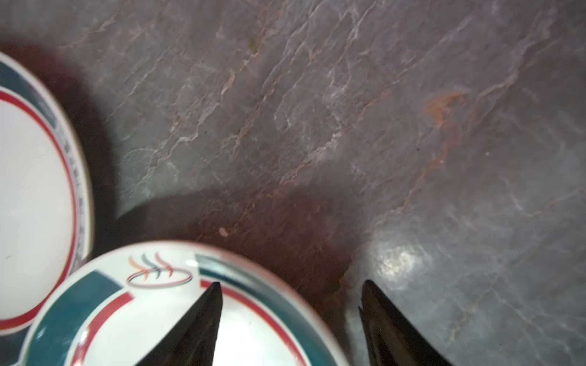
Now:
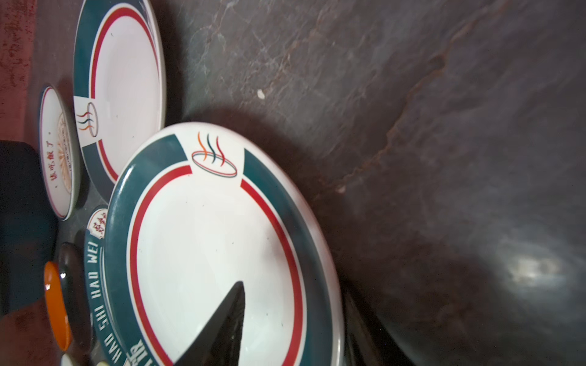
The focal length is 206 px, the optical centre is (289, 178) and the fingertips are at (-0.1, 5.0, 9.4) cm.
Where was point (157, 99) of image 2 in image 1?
[75, 216]
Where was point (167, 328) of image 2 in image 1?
out of view
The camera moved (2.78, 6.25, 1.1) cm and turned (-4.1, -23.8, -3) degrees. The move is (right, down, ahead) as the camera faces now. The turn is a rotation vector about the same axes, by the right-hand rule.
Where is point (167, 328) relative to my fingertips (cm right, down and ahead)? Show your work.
Match in image 1: out of view, so can't triangulate
Depth ≈ 15.7 cm
Right of the camera ≈ -9.3 cm
Down from the camera ≈ 10.8 cm
Offset = (right, down, depth) - fingertips = (-9.3, 10.8, 15.7) - (-0.1, 5.0, 9.4) = (-9.2, 5.8, 6.3) cm
Would closing now pinch that exact spot? no
